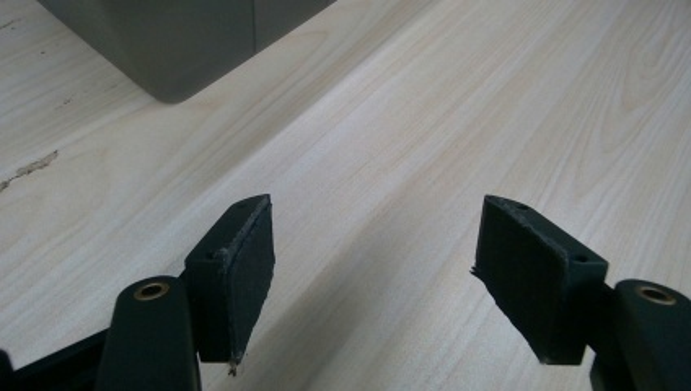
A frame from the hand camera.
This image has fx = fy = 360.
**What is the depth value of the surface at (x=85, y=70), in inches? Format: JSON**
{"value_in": 6.8}

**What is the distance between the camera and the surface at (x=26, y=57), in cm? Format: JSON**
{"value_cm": 17.1}

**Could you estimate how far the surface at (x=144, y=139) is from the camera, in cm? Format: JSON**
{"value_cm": 16.4}

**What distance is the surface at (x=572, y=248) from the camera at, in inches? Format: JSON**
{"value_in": 2.8}

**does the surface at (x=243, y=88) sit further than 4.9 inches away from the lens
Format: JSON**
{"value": true}

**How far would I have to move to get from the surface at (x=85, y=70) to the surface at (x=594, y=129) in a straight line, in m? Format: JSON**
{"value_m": 0.281}

